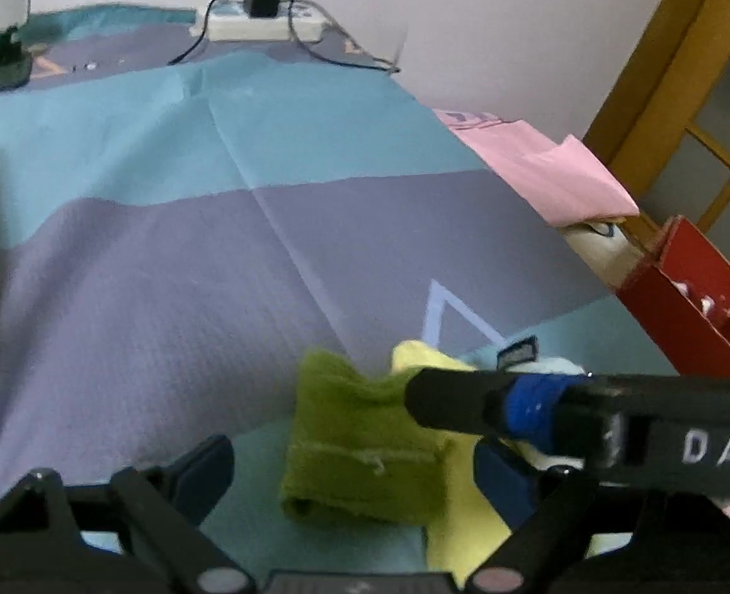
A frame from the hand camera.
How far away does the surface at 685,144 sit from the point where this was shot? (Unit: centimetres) around 110.1 centimetres
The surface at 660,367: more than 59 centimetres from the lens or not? no
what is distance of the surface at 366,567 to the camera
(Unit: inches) around 6.5 inches
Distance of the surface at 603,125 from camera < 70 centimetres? no
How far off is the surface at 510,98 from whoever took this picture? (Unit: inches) around 39.2 inches
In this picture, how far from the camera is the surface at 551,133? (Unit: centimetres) around 118.5 centimetres
